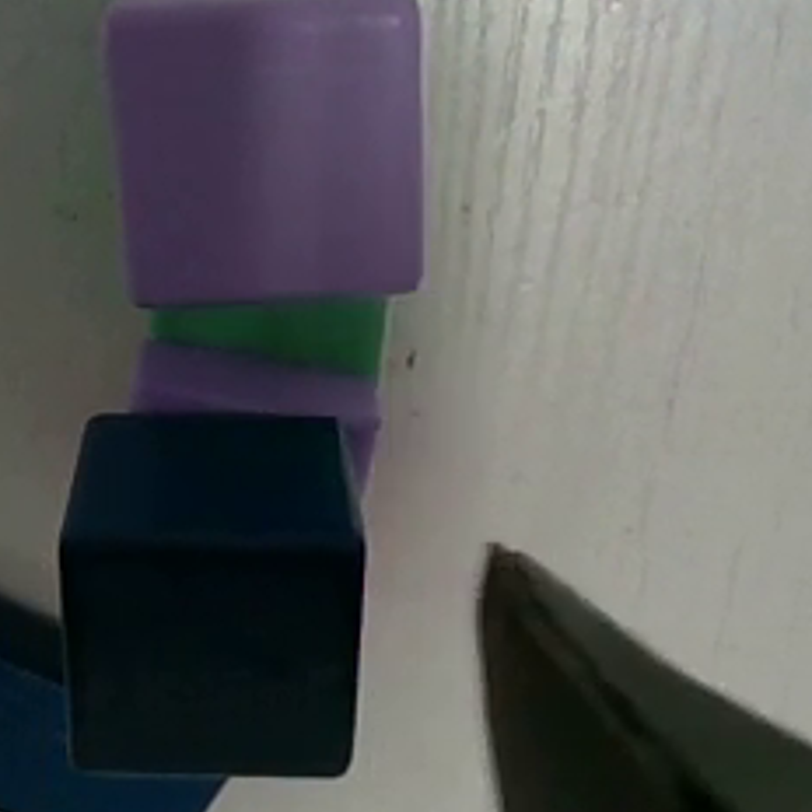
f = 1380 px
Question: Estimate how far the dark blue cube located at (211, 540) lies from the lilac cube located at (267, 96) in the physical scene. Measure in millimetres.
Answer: 43

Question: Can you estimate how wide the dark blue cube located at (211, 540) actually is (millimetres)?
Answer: 29

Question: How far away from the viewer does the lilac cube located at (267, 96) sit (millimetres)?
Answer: 128

